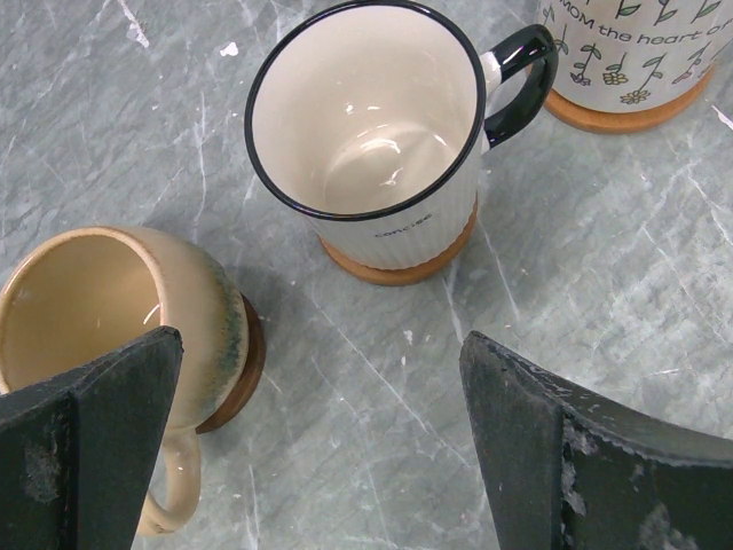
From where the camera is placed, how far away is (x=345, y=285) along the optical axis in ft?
0.900

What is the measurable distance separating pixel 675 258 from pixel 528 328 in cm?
7.7

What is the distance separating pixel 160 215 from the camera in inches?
12.05

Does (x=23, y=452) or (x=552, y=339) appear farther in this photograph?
(x=552, y=339)

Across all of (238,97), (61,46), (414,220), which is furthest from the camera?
(61,46)

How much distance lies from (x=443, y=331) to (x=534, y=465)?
0.165m

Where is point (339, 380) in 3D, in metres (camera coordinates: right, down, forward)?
(-0.015, 0.057, 0.264)

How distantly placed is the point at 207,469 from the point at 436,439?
0.415 feet

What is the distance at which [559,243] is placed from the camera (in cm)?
25.8

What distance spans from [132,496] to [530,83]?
0.204 metres

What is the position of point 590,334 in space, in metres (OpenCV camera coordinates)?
(0.109, 0.029, 0.247)

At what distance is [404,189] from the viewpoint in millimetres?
237

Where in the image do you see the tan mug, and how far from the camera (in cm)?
(94, 309), 24.1 cm

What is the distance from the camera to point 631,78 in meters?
0.228

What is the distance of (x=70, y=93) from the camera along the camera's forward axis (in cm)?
34.2

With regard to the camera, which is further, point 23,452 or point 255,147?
point 255,147

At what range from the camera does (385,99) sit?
8.80 inches

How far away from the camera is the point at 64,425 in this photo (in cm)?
8.4
